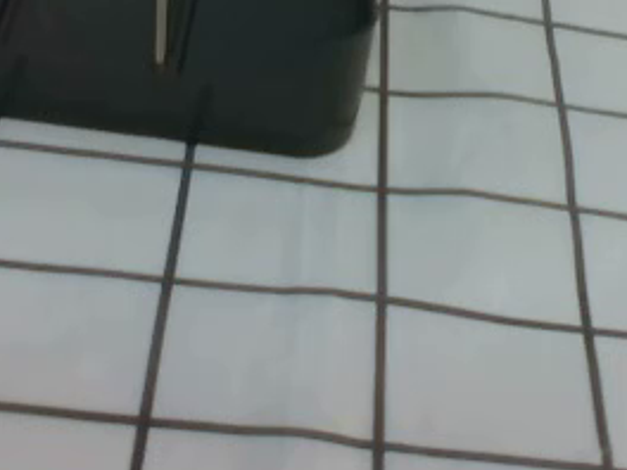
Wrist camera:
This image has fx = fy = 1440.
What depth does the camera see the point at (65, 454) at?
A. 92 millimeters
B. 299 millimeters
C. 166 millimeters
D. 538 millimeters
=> B.
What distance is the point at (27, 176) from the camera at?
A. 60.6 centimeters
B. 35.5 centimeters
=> B.
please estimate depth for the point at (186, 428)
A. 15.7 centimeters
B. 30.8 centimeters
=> B.
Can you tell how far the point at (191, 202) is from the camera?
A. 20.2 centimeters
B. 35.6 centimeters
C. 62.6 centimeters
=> B.
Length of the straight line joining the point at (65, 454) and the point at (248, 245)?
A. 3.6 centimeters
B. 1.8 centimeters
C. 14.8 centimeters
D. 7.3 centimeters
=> D.
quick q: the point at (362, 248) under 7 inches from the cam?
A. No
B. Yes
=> A.
